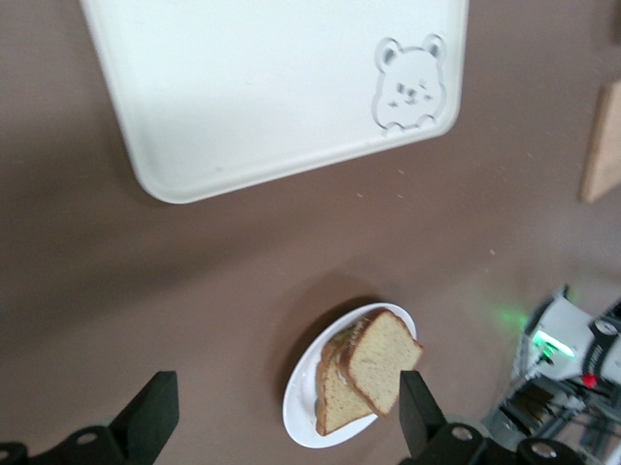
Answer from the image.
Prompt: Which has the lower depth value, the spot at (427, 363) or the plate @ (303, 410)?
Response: the plate @ (303, 410)

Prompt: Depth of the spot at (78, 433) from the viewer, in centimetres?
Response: 10.4cm

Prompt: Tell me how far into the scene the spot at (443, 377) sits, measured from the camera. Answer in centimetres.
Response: 71.7cm

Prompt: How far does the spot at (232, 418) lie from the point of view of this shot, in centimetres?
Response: 44.5cm

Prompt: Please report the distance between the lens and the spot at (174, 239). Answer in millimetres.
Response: 334mm

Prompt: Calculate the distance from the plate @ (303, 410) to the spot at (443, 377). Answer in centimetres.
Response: 34.9cm

